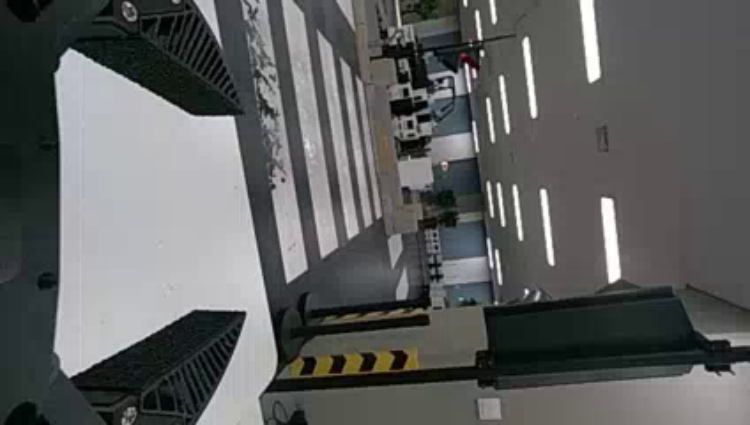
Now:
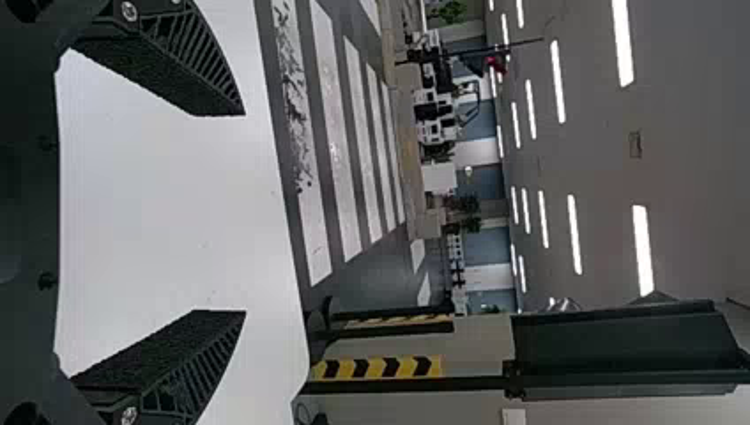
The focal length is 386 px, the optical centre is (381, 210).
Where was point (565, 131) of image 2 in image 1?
[537, 126]
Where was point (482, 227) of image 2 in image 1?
[458, 221]
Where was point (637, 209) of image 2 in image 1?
[605, 201]
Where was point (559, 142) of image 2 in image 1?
[533, 137]
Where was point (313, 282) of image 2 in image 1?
[289, 279]
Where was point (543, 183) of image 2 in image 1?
[517, 177]
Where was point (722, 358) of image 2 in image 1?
[680, 341]
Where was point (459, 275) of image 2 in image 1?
[436, 269]
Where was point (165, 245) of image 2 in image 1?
[115, 241]
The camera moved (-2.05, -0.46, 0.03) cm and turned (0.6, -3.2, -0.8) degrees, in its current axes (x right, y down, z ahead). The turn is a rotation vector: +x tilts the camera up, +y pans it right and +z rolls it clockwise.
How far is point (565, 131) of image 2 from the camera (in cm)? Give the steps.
Match in image 1: (537, 126)
Lens distortion: small
Without the rotation = (537, 126) rotated by (-0.6, 3.2, 0.8) degrees = (563, 131)
Shift in x = 563 - 565 = -2 px, too small to triangulate
Depth ~ 597.6 cm
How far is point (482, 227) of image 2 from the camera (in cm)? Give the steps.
Match in image 1: (458, 221)
Lens distortion: small
Without the rotation = (458, 221) rotated by (-0.6, 3.2, 0.8) degrees = (481, 226)
Shift in x = 481 - 482 = -1 px, too small to triangulate
Depth ~ 1401.9 cm
